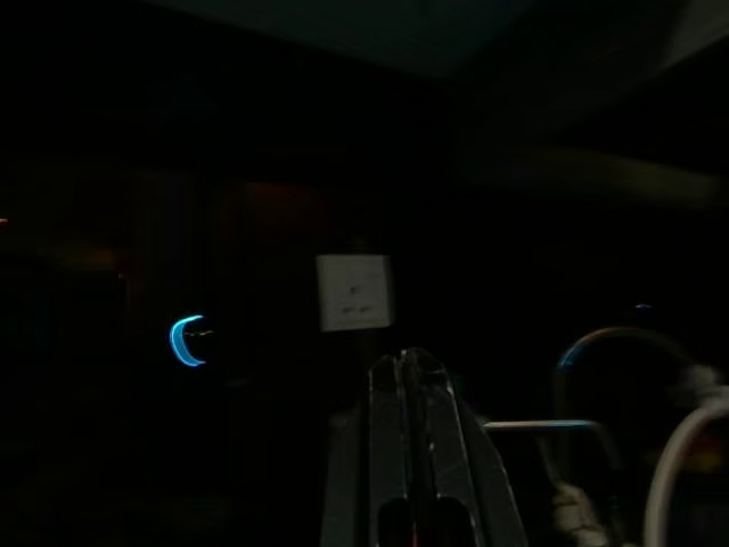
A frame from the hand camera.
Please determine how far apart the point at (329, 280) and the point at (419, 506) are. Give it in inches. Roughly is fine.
16

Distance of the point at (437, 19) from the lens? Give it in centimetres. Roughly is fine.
47

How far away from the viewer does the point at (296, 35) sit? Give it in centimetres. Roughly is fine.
48

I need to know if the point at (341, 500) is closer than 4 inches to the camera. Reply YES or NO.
YES.

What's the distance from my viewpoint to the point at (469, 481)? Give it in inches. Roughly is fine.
3

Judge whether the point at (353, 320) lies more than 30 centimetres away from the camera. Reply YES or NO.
YES.

